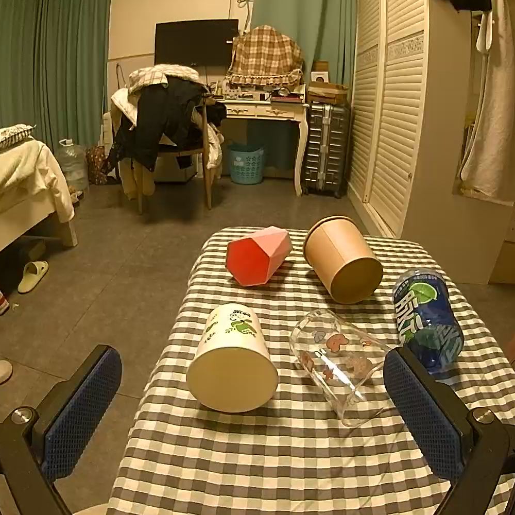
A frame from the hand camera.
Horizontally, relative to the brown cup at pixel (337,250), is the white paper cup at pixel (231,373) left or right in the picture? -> Left.
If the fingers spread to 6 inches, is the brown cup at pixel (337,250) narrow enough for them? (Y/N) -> Y.
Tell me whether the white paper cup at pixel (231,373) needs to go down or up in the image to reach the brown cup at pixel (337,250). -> Up.
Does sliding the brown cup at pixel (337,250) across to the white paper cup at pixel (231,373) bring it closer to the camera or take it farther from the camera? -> Closer.
